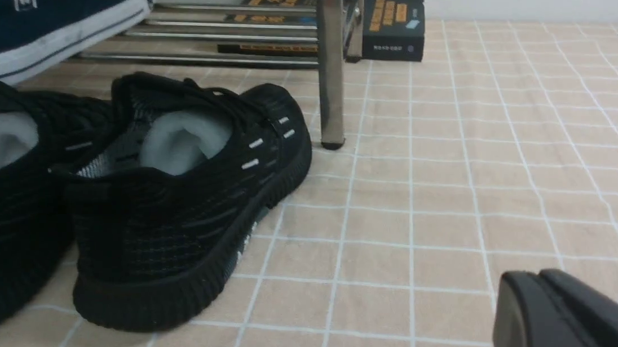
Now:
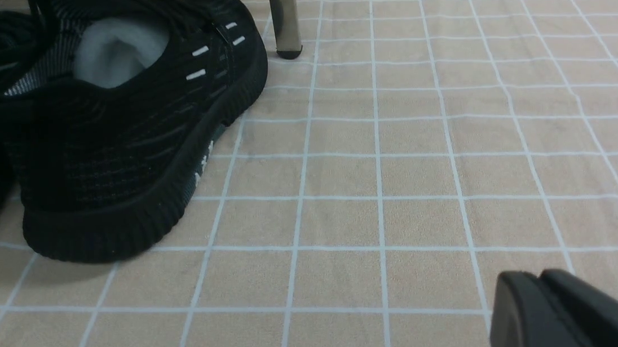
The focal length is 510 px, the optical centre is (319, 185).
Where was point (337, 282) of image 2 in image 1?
out of view
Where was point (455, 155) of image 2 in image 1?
[487, 252]
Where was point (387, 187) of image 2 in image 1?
[419, 277]
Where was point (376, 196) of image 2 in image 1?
[409, 286]
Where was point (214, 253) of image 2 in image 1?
[248, 331]
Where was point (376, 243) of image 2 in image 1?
[407, 333]
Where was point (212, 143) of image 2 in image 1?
[255, 224]
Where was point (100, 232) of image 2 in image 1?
[145, 301]
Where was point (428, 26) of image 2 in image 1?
[463, 127]
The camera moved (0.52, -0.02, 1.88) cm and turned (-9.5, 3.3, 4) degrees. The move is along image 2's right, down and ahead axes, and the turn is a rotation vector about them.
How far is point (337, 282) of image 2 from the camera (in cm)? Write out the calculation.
In image 1: out of view, so can't triangulate
Estimated depth ≈ 27.7 cm
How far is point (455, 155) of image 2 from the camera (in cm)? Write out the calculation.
In image 1: (487, 252)
Lens distortion: small
Without the rotation = (487, 252) rotated by (9.5, -3.3, -4) degrees = (455, 156)
Shift in y = 156 - 155 = 1 px, too small to triangulate
Estimated depth ≈ 34.4 cm
